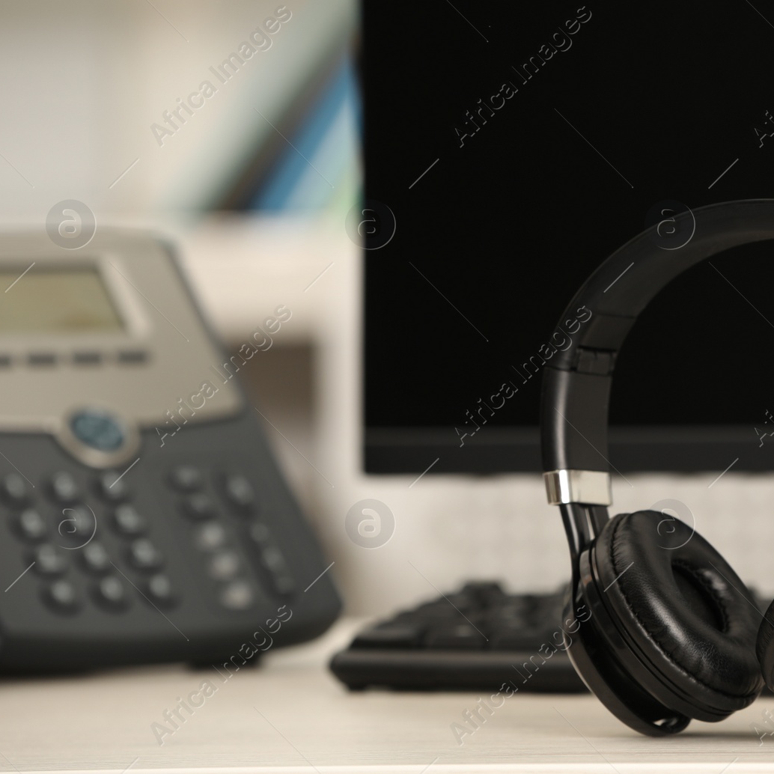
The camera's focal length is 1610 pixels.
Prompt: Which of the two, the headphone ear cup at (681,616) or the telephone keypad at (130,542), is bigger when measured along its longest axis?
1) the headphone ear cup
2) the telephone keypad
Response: 2)

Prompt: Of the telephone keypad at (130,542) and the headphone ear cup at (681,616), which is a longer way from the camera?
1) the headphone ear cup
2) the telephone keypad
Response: 2)

